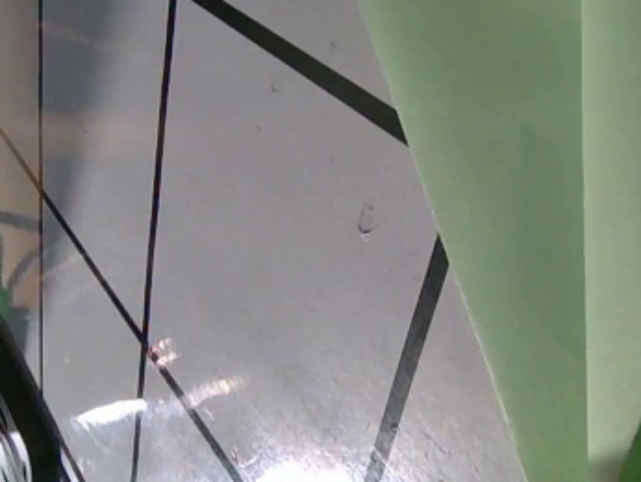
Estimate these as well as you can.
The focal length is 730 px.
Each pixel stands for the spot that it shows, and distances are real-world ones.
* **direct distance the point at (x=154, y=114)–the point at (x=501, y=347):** 122 mm
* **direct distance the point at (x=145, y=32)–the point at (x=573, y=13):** 130 mm
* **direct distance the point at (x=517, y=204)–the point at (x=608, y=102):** 19 mm
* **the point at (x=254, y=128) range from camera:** 150 mm
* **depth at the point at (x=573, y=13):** 85 mm
